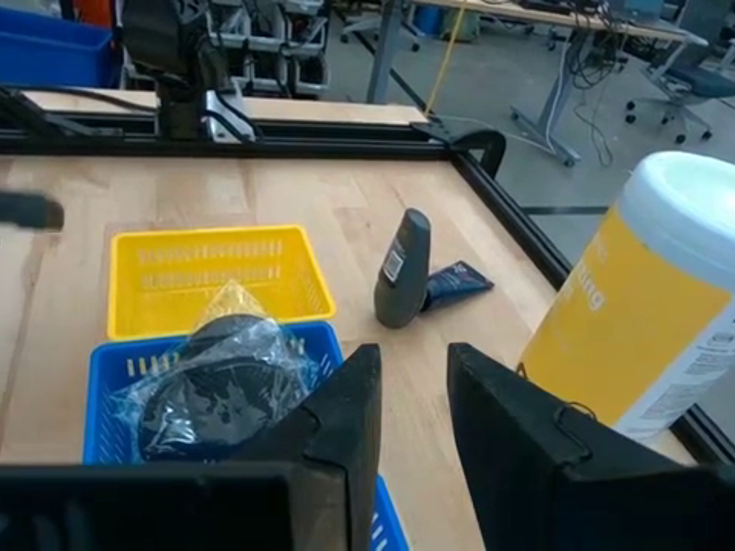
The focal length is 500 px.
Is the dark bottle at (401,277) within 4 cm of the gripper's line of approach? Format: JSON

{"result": false}

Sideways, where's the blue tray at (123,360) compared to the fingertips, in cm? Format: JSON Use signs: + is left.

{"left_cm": 16.0}

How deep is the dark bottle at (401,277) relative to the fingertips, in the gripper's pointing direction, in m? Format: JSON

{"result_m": 0.280}

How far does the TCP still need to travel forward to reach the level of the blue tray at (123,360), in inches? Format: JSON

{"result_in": 6.8}

